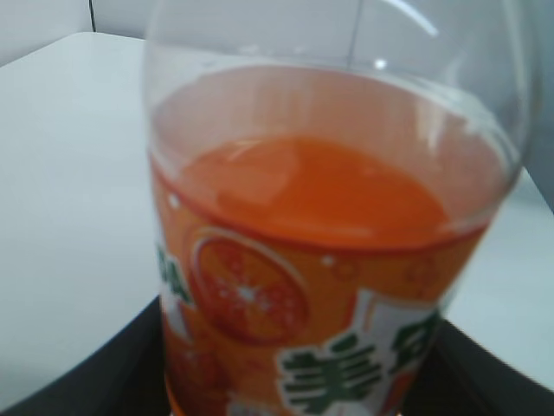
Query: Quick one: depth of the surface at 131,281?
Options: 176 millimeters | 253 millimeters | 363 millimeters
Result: 253 millimeters
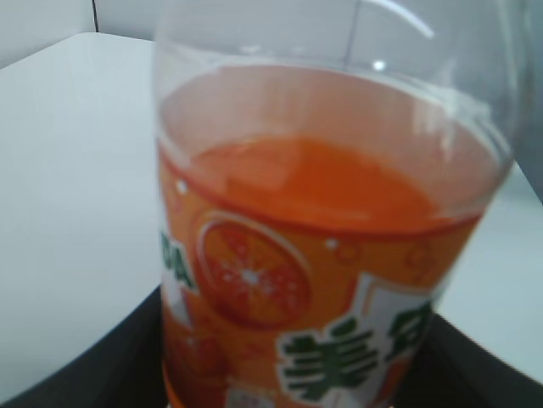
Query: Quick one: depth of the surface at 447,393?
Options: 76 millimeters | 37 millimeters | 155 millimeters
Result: 76 millimeters
